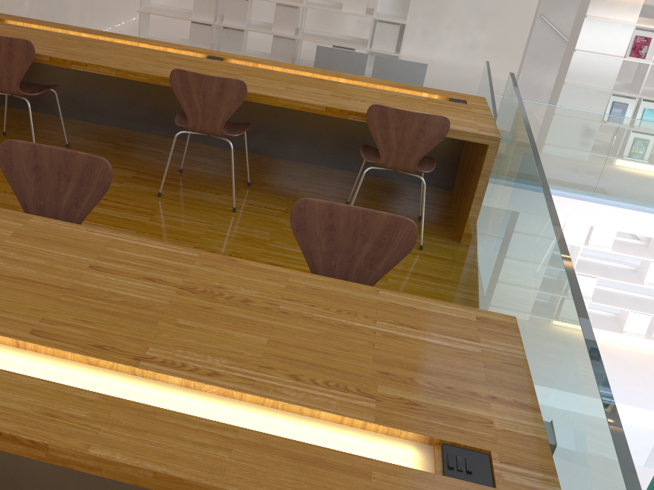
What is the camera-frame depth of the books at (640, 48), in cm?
639.2
